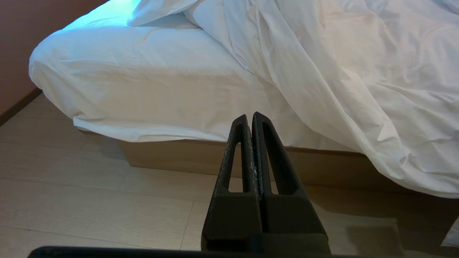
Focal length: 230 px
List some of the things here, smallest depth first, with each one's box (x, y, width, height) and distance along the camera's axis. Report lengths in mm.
1. white duvet: [131, 0, 328, 198]; 526 mm
2. white bed: [29, 0, 430, 198]; 526 mm

